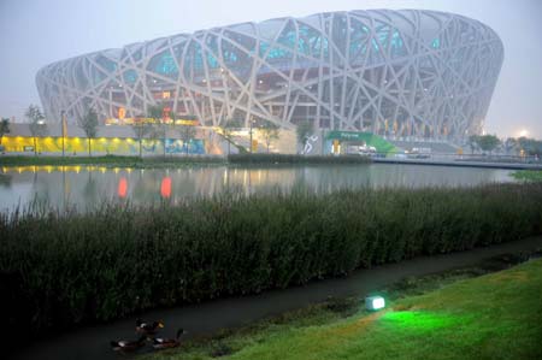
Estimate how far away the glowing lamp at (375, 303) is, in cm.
520.3
